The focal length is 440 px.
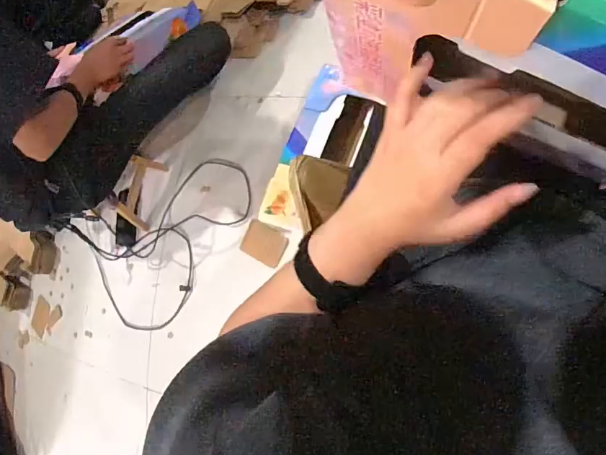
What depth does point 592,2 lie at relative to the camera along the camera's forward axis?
0.466 feet

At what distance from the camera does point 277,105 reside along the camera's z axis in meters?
1.14

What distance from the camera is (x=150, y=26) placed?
1.05m

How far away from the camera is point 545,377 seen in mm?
206

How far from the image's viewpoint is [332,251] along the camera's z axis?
33.8cm

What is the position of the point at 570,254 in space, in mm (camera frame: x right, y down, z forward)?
(245, 29, 354)

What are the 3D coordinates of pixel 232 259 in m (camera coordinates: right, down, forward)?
(-0.169, 0.075, 1.039)

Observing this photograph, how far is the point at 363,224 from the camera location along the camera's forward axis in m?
0.32

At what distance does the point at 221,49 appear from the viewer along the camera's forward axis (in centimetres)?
107.5

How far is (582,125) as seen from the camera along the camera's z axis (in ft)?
1.19

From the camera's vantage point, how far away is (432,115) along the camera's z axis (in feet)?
0.93

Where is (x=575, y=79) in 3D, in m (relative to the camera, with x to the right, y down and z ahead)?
(0.152, -0.087, 0.208)
